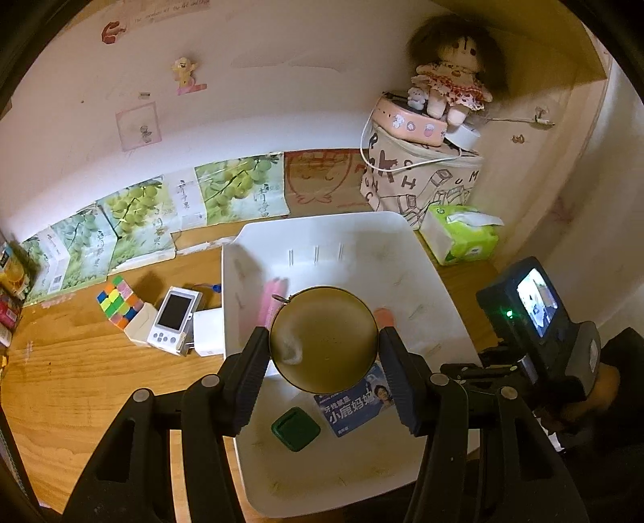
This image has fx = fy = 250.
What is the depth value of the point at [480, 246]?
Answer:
The camera is 0.379 m from the point at [480, 246].
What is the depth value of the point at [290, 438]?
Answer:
The camera is 0.188 m from the point at [290, 438].
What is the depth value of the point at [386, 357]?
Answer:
The camera is 0.101 m from the point at [386, 357].
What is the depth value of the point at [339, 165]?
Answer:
The camera is 0.450 m from the point at [339, 165].
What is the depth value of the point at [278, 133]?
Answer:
The camera is 0.358 m from the point at [278, 133].
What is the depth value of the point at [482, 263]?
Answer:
The camera is 0.415 m from the point at [482, 263].
